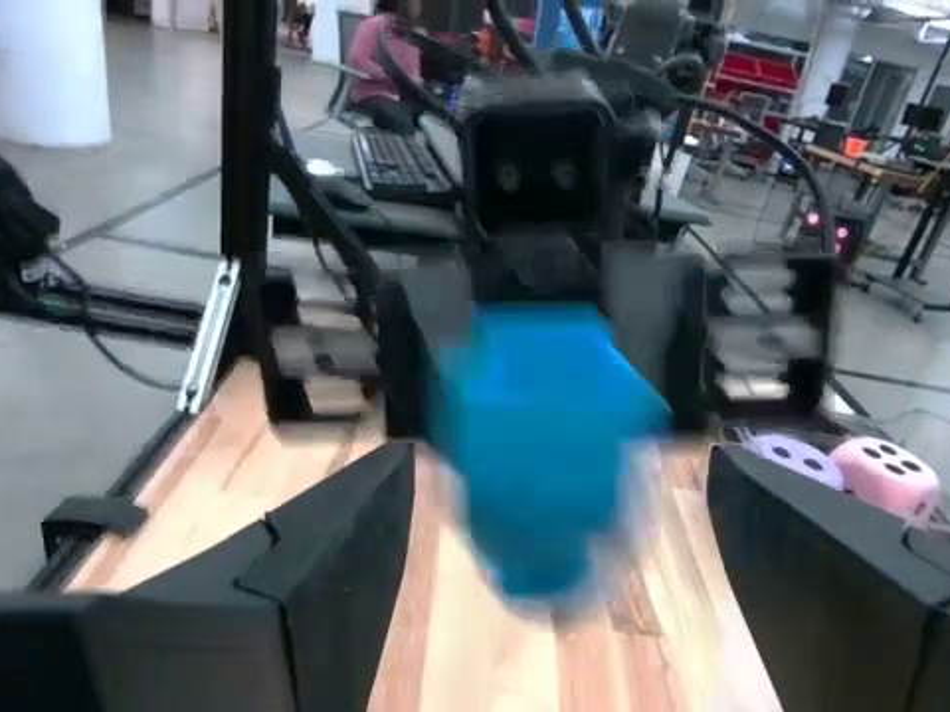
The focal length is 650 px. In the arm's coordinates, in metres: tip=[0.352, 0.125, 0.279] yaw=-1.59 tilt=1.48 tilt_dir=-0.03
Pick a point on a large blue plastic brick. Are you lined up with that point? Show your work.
Large blue plastic brick: pixel (557, 418)
Going straight down, the gripper lands at: (565, 471)
Offset right in the picture ≈ -0.004 m
Offset up in the picture ≈ -0.003 m
Picture right, in the arm's axes = (cos(yaw), sin(yaw)) = (cos(-1.59), sin(-1.59)) = (-0.019, -1.000)
Picture up, in the arm's axes = (-sin(yaw), cos(yaw)) = (1.000, -0.019)
Move = offset right · picture right + offset up · picture up = -0.004 · (-0.019, -1.000) + (-0.003) · (1.000, -0.019) = (-0.003, 0.004) m
Target = tip + move = (0.352, 0.125) + (-0.003, 0.004) = (0.349, 0.129) m
Distance to move = √((-0.003)² + 0.004²) = 0.005 m
Lined up (within 0.02 m)? 0.005 < 0.02, so yes
